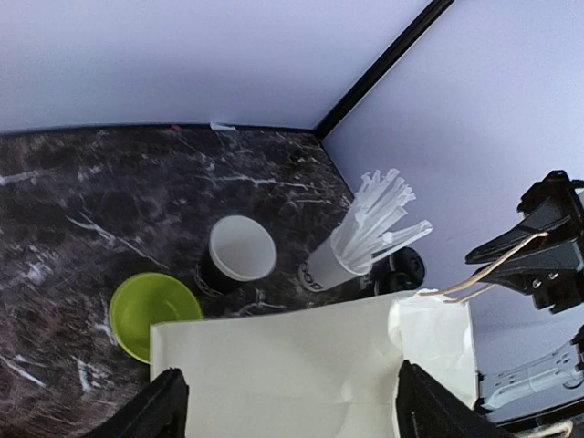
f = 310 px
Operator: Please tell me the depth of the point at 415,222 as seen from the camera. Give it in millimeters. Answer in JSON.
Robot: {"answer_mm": 755}
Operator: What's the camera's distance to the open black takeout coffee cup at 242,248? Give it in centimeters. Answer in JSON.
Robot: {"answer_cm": 41.1}
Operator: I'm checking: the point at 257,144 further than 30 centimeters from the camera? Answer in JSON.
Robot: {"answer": true}
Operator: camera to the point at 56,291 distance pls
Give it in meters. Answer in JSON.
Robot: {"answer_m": 0.317}
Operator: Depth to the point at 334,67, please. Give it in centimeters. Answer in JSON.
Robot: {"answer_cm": 68.5}
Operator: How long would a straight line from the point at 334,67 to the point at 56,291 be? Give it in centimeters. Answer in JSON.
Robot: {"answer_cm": 71.5}
